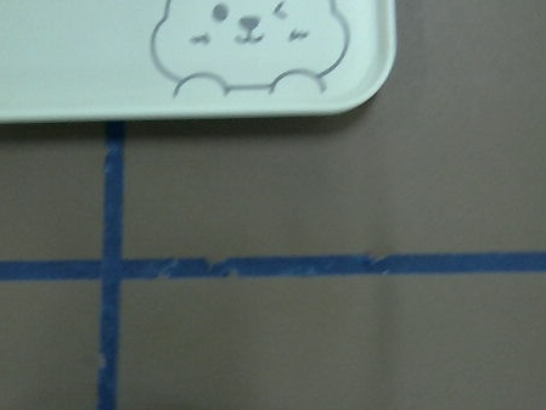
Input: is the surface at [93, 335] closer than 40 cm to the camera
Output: Yes
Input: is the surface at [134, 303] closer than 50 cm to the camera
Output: Yes
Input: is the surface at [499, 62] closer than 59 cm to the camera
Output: Yes
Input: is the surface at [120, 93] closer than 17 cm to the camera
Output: No
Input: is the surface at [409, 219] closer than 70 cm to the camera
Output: Yes
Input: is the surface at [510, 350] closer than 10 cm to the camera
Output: No
